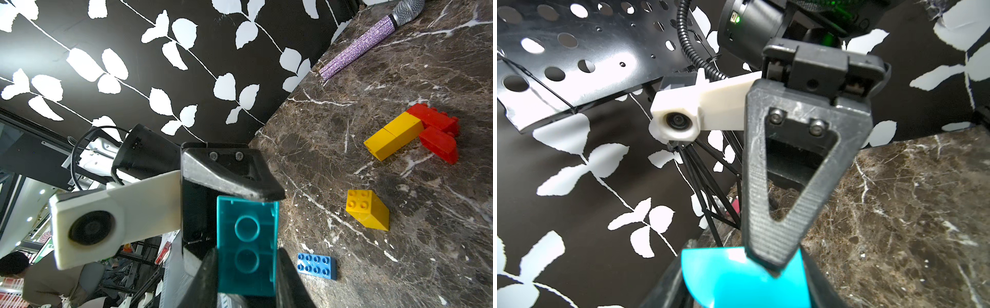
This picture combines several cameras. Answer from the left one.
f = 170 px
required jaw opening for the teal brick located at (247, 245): 3.1 cm.
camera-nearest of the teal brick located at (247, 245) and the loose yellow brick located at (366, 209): The teal brick.
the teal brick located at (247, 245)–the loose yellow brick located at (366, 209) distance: 22.2 cm.
